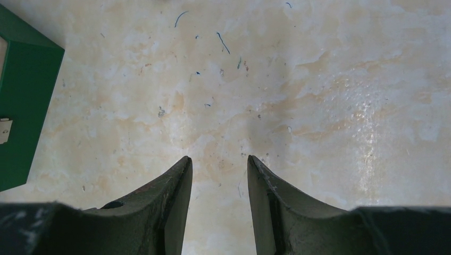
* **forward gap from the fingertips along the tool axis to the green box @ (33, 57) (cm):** 15.5
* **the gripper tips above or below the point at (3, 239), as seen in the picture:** above
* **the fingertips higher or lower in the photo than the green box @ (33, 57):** lower
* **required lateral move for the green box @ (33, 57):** left
